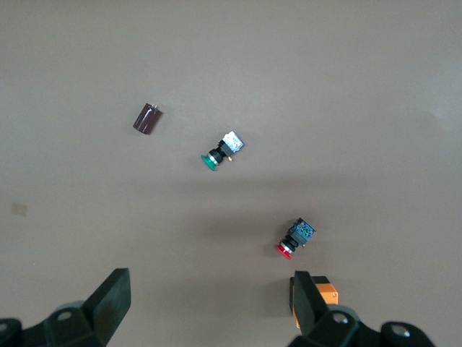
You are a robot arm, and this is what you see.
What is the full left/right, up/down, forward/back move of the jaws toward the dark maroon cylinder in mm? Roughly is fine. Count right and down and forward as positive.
-136, -127, +360

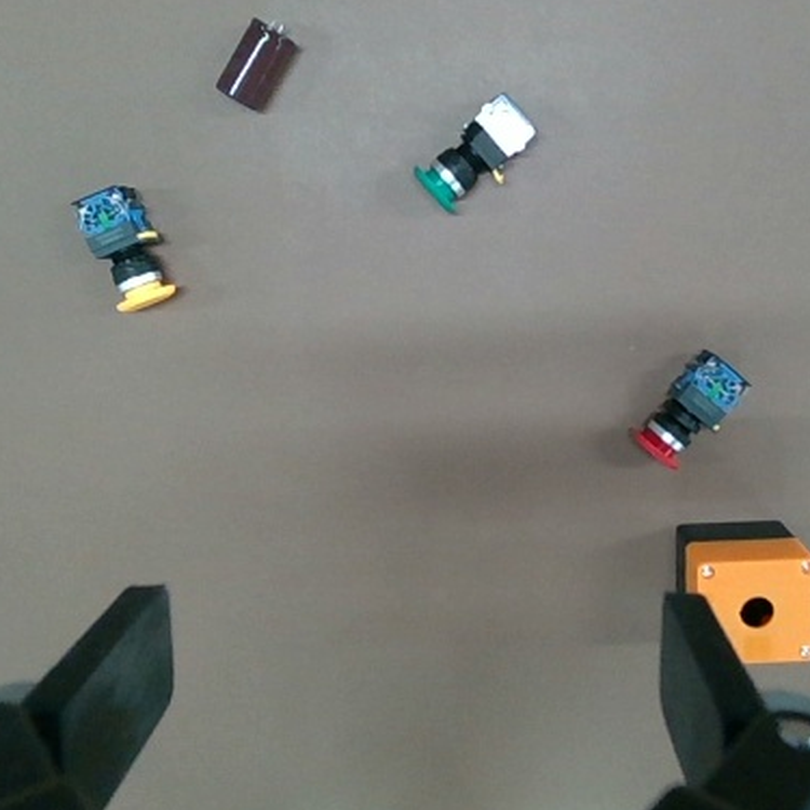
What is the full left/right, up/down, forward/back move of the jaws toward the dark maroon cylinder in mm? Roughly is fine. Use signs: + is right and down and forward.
-120, -174, +384

